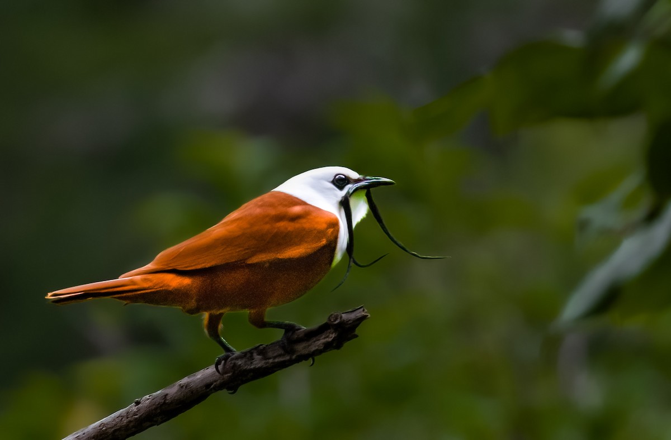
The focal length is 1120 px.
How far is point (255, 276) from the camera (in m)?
0.814
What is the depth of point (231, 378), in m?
0.842
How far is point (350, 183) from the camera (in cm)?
84.2
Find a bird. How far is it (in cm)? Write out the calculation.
Location: (252, 254)
Edge pixels: (56, 302), (395, 182)
Size in the image = sqrt((395 - 56)**2 + (302 - 182)**2) = 360 px
Real size ~ 26.5 cm
Distance = focal length * real size / size in the image = 1120 * 26.5 / 360 = 82.4 cm
